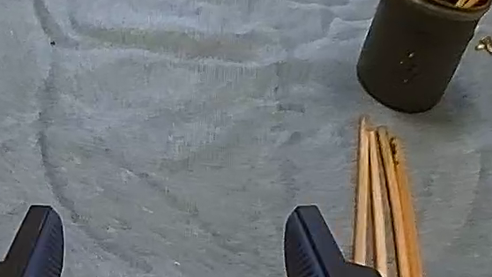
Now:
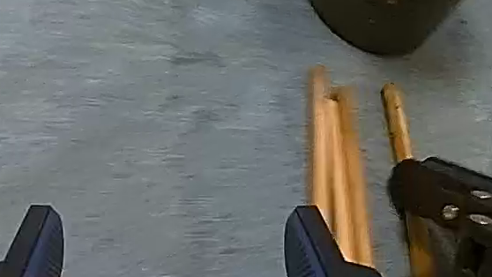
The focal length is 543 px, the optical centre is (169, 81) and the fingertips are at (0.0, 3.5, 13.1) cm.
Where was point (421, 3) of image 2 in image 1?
[426, 75]
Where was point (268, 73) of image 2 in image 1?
[333, 118]
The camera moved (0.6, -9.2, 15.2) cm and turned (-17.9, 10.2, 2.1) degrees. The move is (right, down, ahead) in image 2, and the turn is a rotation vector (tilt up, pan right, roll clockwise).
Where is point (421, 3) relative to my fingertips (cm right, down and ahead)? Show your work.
Same point in image 1: (426, 75)
Lens distortion: large, but it mostly cancels out here
Corrected for the turn = (426, 75) rotated by (17.9, -10.2, -2.1) degrees = (322, -103)
Disparity in y = -103 - 3 = -106 px
Pixels from centre = -103 - 81 = -184 px
Depth = (focal length * move down - pixels from centre * move ahead) / disparity = (543 * (-9.2) - (-184) * 15.2) / (-106) = (-4995.6 - (-2796.8)) / (-106) = -2198.8 / (-106) = 20.7 cm
Right of the camera ≈ 10.5 cm
Down from the camera ≈ -3.2 cm
Offset = (right, down, depth) - fingertips = (10.5, -3.2, 20.7) - (0.0, 3.5, 13.1) = (10.5, -6.7, 7.6) cm
Is that point where the fingertips would close? no
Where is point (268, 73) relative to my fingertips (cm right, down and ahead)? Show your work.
Same point in image 1: (333, 118)
Lens distortion: small
Corrected for the turn = (333, 118) rotated by (17.9, -10.2, -2.1) degrees = (232, -57)
Disparity in y = -57 - 73 = -130 px
Pixels from centre = -57 - 81 = -138 px
Depth = (focal length * move down - pixels from centre * move ahead) / disparity = (543 * (-9.2) - (-138) * 15.2) / (-130) = (-4995.6 - (-2097.6)) / (-130) = -2898 / (-130) = 22.3 cm
Right of the camera = (x - centre x) * depth / focal length = (268 - 169) * 22.3 / 543 = 4.1 cm
Down from the camera = (y - centre y) * depth / focal length = (73 - 81) * 22.3 / 543 = -0.3 cm
Offset = (right, down, depth) - fingertips = (4.1, -0.3, 22.3) - (0.0, 3.5, 13.1) = (4.1, -3.8, 9.2) cm
Is that point where the fingertips would close? no
